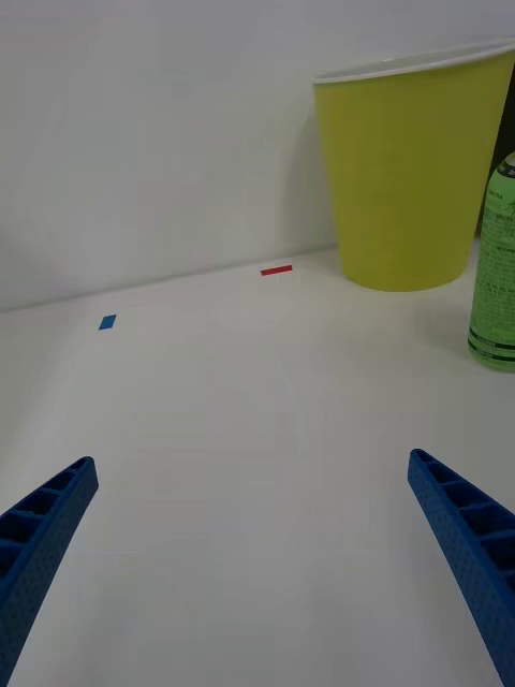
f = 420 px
The spot at pixel column 253, row 102 is how far from the camera, in m?

0.527

What's the range from the camera to the spot at pixel column 405, row 478, in m?

0.281

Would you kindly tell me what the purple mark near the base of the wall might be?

That mark is actually red, not purple; it looks like a small flat strip.

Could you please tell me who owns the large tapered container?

I'm sorry, but the photo can't show who owns it.

Check which of the spot at pixel column 145, row 239 and the light green bin @ column 409, row 172 is farther from the camera.

spot at pixel column 145, row 239

Could you check if the bottle @ column 496, row 268 is closer to the camera than 0.7 m?

Yes

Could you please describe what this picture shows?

Two blue gripper fingers reach over a white surface with a yellow-green tapered container, a partly visible green cylinder with printed text, and small red and blue marks near a white wall.

